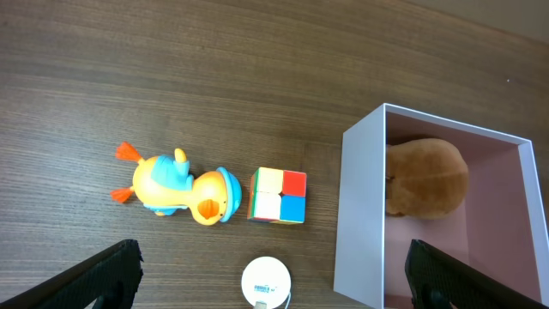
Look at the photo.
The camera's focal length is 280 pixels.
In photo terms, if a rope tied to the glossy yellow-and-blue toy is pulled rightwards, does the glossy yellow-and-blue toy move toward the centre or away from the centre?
Toward the centre

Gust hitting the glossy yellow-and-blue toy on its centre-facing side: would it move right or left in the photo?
Left

